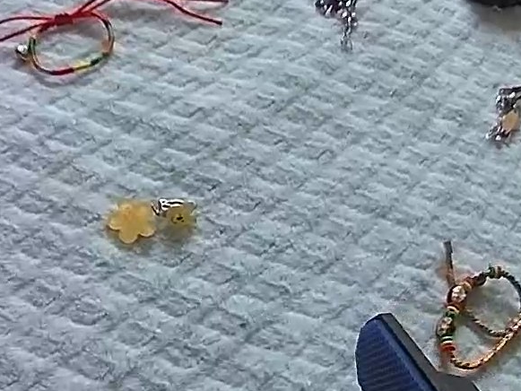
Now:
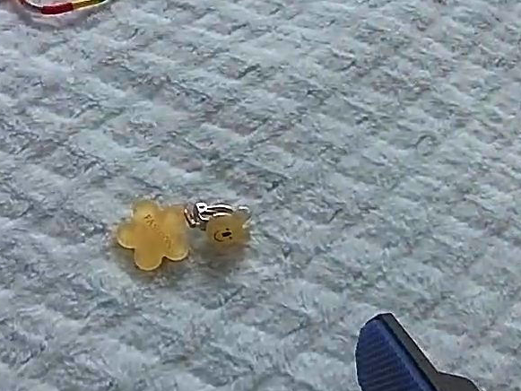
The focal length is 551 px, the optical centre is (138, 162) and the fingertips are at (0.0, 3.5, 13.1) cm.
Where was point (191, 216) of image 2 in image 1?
[156, 208]
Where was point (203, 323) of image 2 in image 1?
[165, 276]
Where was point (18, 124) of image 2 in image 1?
[39, 152]
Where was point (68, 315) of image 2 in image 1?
[76, 272]
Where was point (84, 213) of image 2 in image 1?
[86, 208]
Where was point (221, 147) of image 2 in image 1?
[176, 163]
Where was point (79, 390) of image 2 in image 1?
[84, 319]
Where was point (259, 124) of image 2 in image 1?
[203, 147]
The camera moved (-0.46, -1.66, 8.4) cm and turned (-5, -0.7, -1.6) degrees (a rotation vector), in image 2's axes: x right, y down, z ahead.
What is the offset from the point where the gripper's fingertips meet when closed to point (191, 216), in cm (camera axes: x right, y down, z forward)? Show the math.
Match in image 1: (156, 208)
Lens distortion: small
Without the rotation = (156, 208) rotated by (5, 0.7, 1.6) degrees = (162, 160)
Parallax in y = 160 - 216 = -56 px
Pixels from centre = 160 - 162 = -2 px
Depth = (focal length * move down - pixels from centre * move ahead) / parallax = (551 * (-1.66) - (-2) * 8.4) / (-56) = (-914.66 - (-16.8)) / (-56) = -897.86 / (-56) = 16.0 cm
Right of the camera = (x - centre x) * depth / focal length = (191 - 138) * 16.0 / 551 = 1.5 cm
Down from the camera = (y - centre y) * depth / focal length = (216 - 162) * 16.0 / 551 = 1.6 cm
Offset = (right, down, depth) - fingertips = (1.5, 1.6, 16.0) - (0.0, 3.5, 13.1) = (1.5, -1.9, 2.9) cm
Between the fingers? no
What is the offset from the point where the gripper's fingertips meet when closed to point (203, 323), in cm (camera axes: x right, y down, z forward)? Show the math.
Match in image 1: (165, 276)
Lens distortion: small
Without the rotation = (165, 276) rotated by (5, 0.7, 1.6) degrees = (169, 227)
Parallax in y = 227 - 323 = -96 px
Pixels from centre = 227 - 162 = 65 px
Depth = (focal length * move down - pixels from centre * move ahead) / parallax = (551 * (-1.66) - 65 * 8.4) / (-96) = (-914.66 - 546) / (-96) = -1460.66 / (-96) = 15.2 cm
Right of the camera: about 1.9 cm
Down from the camera: about 4.6 cm
Offset = (right, down, depth) - fingertips = (1.9, 4.6, 15.2) - (0.0, 3.5, 13.1) = (1.9, 1.1, 2.1) cm
Between the fingers? no
